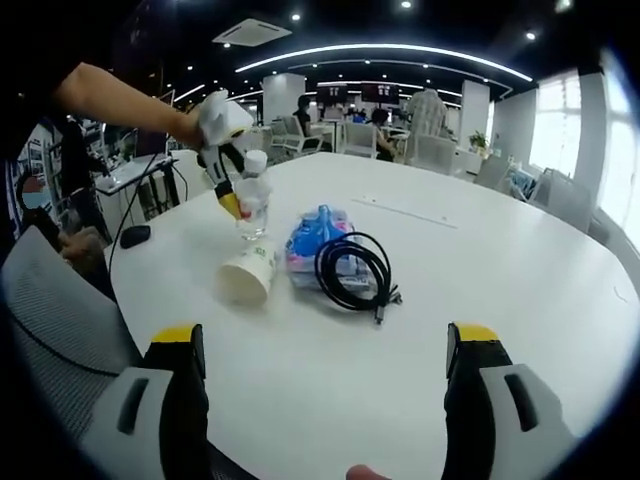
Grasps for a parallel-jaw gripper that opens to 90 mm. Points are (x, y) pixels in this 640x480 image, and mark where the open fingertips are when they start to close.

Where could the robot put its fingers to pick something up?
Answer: [[214, 278], [272, 291]]

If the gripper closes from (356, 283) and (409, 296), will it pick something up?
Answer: Yes

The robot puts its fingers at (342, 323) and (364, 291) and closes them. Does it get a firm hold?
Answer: Yes

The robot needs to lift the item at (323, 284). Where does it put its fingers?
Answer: [[358, 269], [359, 242]]

